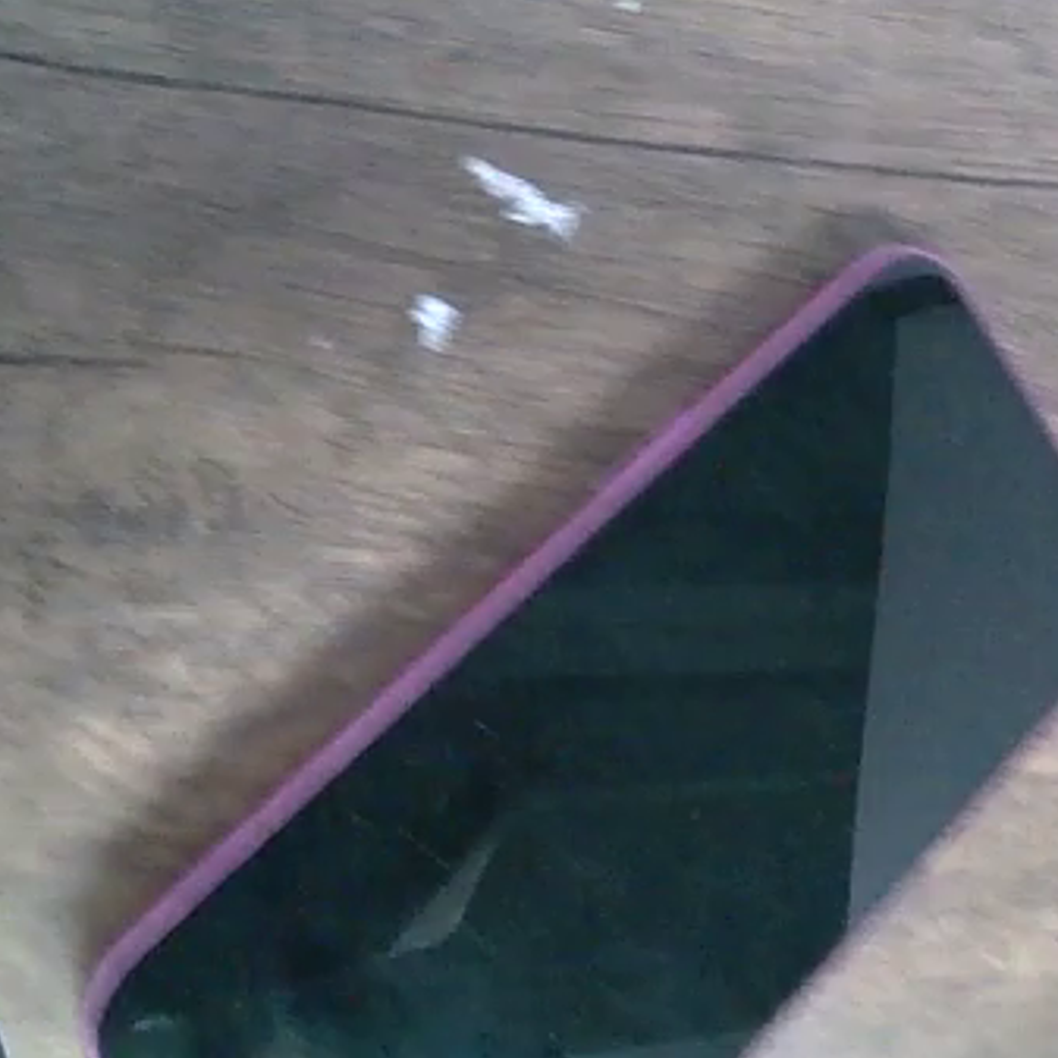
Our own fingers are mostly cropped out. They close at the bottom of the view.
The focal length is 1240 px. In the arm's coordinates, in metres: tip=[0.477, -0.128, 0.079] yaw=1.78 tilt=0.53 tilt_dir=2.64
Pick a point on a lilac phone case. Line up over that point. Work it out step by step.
Lilac phone case: pixel (880, 265)
Where the gripper would land: (405, 878)
Gap right in the picture: about 0.066 m
Gap up in the picture: about 0.077 m
Picture right, in the arm's axes = (cos(yaw), sin(yaw)) = (cos(1.78), sin(1.78)) = (-0.208, 0.978)
Picture up, in the arm's axes = (-sin(yaw), cos(yaw)) = (-0.978, -0.208)
Move = gap right * picture right + gap up * picture up = 0.066 * (-0.208, 0.978) + 0.077 * (-0.978, -0.208) = (-0.089, 0.049) m
Goal = tip + move = (0.477, -0.128) + (-0.089, 0.049) = (0.388, -0.079) m
Distance to move = sqrt((-0.089)^2 + 0.049^2) = 0.102 m
Lined up already (within 0.02 m)? 0.102 >= 0.02, so no
